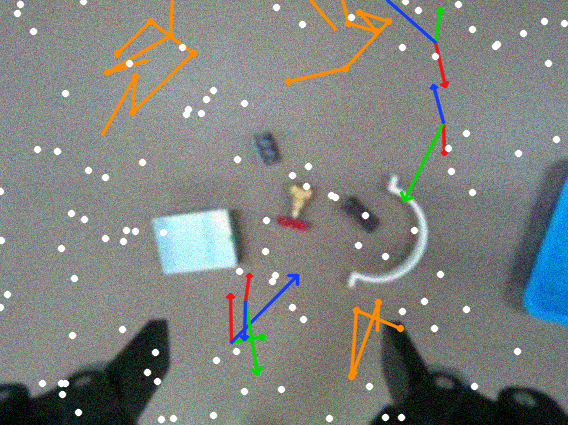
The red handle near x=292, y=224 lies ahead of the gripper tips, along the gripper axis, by 0.417 meters.
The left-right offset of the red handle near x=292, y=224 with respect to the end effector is 0.001 meters to the right.
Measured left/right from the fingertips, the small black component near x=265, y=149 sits 0.042 meters to the left.
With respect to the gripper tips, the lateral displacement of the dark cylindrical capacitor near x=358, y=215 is 0.106 meters to the right.
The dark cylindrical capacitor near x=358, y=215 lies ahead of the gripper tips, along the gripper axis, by 0.422 meters.
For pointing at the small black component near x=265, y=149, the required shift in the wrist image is up.
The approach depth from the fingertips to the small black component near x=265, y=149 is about 0.423 meters.
